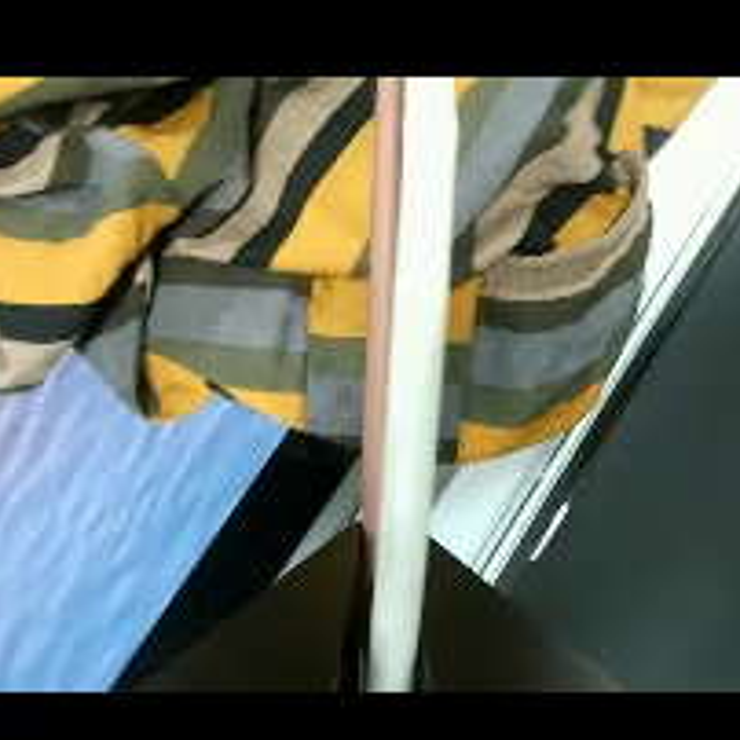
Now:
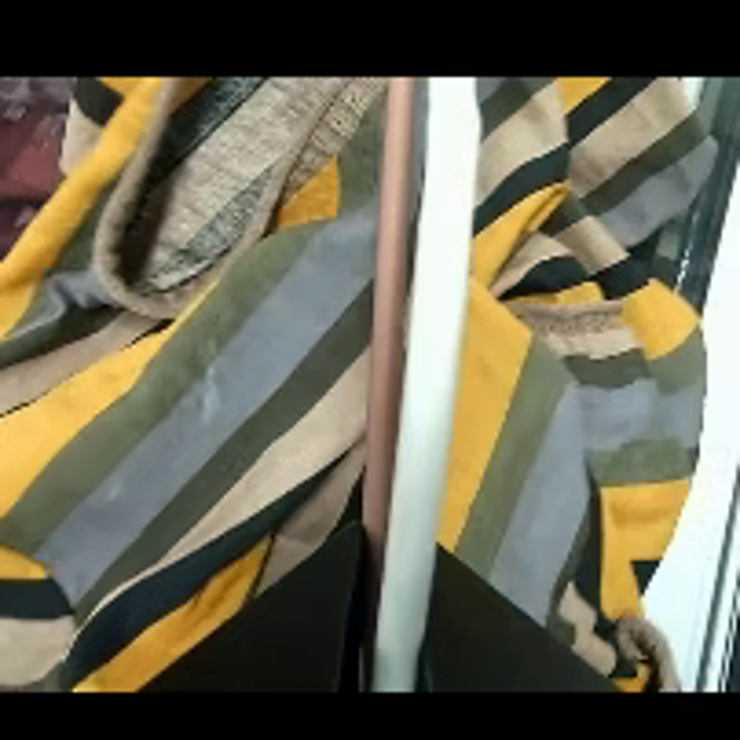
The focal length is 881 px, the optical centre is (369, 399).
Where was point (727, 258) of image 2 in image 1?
out of view
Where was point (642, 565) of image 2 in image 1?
[650, 134]
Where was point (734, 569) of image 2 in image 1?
[735, 165]
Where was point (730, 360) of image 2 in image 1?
out of view
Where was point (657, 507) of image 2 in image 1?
[676, 86]
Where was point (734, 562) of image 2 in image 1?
[737, 159]
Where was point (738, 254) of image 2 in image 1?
out of view
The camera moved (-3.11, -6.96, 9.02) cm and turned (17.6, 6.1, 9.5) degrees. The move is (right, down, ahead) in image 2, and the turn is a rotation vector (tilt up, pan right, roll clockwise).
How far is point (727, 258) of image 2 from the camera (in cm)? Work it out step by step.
Same point in image 1: out of view, so can't triangulate
Depth by eye: about 43.5 cm
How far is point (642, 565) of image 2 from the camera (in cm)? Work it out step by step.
Same point in image 1: (650, 134)
Lens distortion: small
Without the rotation = (650, 134) rotated by (-17.6, -6.1, -9.5) degrees = (516, 383)
Shift in y = 383 - 565 = -182 px
Pixels from centre = 383 - 399 = -16 px
Depth = (focal length * move down - pixels from centre * move ahead) / shift = (881 * (-6.96) - (-16) * 9.02) / (-182) = (-6131.76 - (-144.32)) / (-182) = -5987.44 / (-182) = 32.9 cm
